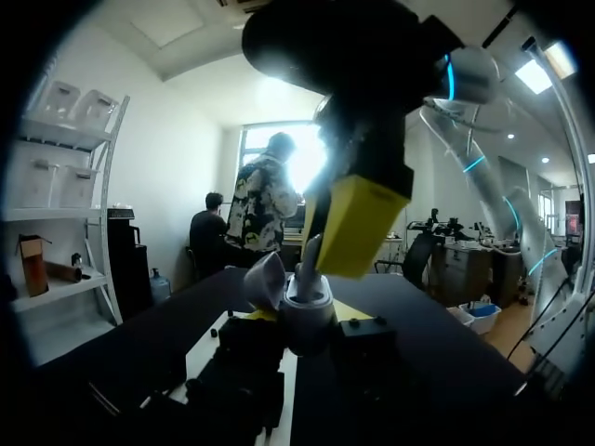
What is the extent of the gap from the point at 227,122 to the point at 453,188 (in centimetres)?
351.2

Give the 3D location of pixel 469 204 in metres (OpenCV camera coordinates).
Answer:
(2.225, -0.307, 1.979)

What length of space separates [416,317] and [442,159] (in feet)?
9.18

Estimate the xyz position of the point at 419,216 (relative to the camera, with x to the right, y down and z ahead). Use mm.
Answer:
(1646, -151, 2501)

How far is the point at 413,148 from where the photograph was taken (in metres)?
2.52

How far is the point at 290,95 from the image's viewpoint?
2.04 meters

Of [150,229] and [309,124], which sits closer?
[150,229]

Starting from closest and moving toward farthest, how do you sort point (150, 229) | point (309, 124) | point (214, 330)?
point (214, 330)
point (150, 229)
point (309, 124)

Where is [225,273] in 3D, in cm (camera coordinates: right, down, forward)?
(-29.2, 16.8, 65.4)

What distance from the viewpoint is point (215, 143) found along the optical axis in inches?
102.20

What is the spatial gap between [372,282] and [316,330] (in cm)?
58.4

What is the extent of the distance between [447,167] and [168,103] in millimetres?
3675

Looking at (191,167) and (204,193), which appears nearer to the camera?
(191,167)

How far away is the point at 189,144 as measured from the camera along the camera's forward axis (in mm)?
2012

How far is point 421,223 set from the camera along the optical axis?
1.93 meters

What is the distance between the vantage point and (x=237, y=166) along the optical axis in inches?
112.94

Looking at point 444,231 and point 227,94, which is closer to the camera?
point 444,231

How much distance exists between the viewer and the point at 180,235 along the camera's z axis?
2.04 m

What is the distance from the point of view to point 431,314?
338 mm

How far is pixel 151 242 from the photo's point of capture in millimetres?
1541

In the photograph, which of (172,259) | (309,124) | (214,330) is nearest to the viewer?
(214,330)

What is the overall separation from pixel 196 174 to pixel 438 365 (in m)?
2.82

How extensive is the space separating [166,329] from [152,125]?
211.6 centimetres
